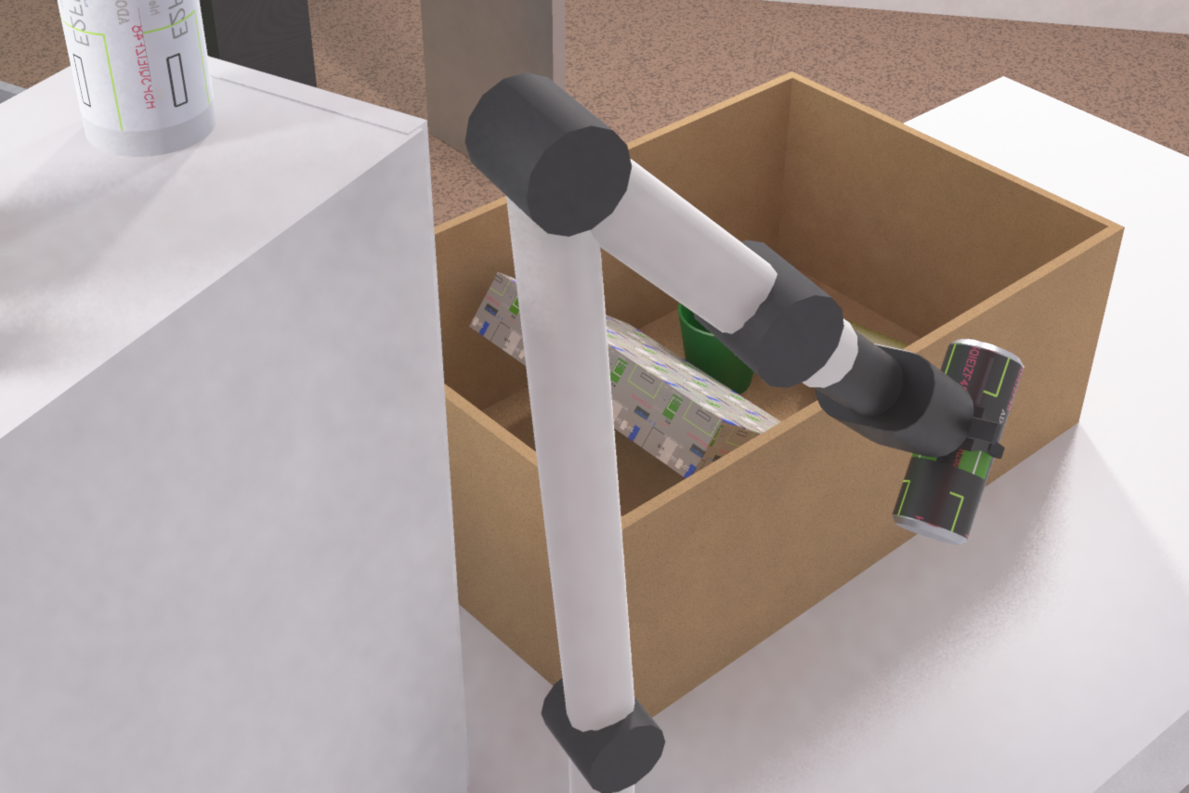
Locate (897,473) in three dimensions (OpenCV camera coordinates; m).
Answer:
(0.254, 0.064, 1.373)

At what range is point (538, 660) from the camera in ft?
4.304

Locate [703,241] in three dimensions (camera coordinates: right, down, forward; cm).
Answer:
(5.6, -8.0, 84.7)

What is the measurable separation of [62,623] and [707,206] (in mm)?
1039

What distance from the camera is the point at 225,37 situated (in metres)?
3.234

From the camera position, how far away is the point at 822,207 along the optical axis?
171.7cm

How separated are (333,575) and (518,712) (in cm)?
38.0

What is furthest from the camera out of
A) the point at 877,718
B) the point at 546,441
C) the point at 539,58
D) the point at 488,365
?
the point at 539,58

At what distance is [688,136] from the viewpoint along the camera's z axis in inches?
63.16

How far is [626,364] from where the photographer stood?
4.468 feet

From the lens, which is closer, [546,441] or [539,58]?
[546,441]

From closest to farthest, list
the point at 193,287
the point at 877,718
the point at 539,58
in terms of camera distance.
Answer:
the point at 193,287 < the point at 877,718 < the point at 539,58

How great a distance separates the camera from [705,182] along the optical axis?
1.656 metres

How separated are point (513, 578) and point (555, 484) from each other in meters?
0.377

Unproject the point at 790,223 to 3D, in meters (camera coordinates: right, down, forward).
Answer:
(0.210, -0.186, 1.765)

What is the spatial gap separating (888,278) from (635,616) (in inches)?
24.63

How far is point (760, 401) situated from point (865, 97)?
2.580 metres

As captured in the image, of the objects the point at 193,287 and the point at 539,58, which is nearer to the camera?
the point at 193,287

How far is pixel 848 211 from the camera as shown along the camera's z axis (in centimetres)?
168.9

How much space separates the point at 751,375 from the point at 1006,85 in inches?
29.89

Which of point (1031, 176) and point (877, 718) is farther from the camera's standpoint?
point (1031, 176)

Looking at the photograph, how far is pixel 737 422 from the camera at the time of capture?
132.9 centimetres

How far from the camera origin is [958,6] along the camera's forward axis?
4.382m
